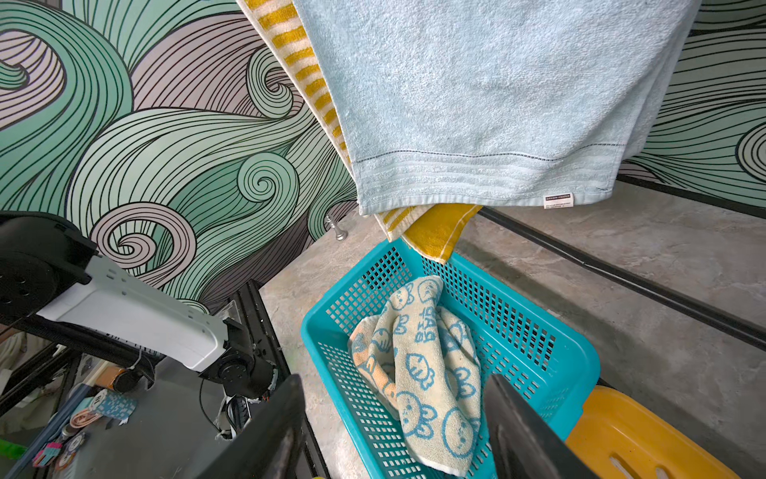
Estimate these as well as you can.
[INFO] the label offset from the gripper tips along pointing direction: 237 mm
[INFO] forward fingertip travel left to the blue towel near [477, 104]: 229 mm
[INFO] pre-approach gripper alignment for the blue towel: 84 mm to the right; 78 mm up
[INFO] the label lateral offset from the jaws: 195 mm to the right
